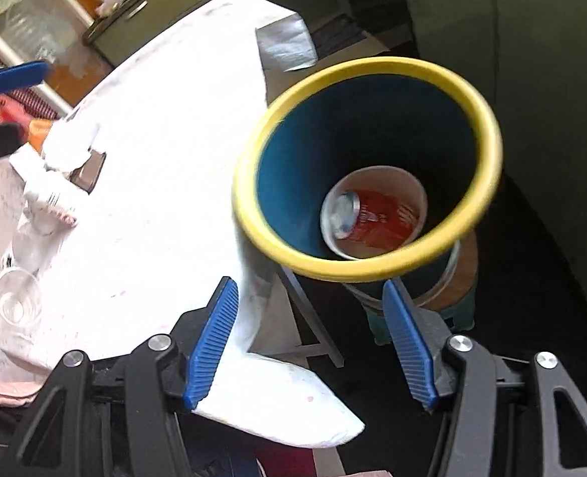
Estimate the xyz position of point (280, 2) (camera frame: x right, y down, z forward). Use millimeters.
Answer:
(-90, -1245, 1295)

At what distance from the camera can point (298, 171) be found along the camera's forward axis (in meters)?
0.36

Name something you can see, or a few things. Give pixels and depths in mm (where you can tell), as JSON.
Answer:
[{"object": "white cup", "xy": [405, 181], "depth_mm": 366}, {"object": "clear plastic cup", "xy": [17, 298]}]

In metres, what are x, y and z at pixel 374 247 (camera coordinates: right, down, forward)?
(0.096, 0.012, 0.360)

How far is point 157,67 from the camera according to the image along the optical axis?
0.42 metres

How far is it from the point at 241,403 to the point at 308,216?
0.24m

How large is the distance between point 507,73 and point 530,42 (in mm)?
130

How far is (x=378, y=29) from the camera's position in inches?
41.91

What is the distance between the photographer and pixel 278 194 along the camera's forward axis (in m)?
0.33

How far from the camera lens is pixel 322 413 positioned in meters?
0.25

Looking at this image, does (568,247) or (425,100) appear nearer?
(425,100)

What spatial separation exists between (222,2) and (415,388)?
56.2cm

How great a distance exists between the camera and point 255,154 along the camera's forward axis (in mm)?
295

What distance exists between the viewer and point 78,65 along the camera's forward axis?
1.09 m

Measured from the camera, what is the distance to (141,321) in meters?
0.21

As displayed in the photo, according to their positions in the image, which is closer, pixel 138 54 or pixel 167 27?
pixel 138 54

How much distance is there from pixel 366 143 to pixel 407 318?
31.7cm

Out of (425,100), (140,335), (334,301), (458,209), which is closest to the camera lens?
(458,209)
